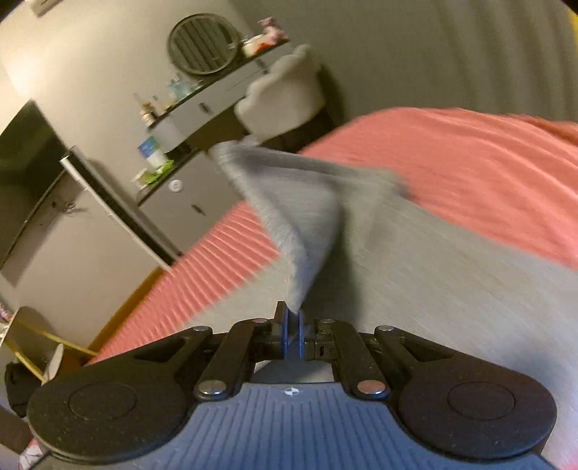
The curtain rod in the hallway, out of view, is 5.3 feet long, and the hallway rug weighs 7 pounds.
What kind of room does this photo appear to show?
It appears to show a bedroom with a bed and a dressing table.
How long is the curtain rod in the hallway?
The curtain rod in the hallway is 5.3 feet long.
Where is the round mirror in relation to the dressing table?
The round mirror is on top of the dressing table.
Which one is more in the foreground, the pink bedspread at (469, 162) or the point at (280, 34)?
The pink bedspread at (469, 162).
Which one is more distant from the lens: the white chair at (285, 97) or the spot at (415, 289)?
The white chair.
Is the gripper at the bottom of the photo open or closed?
It is closed.
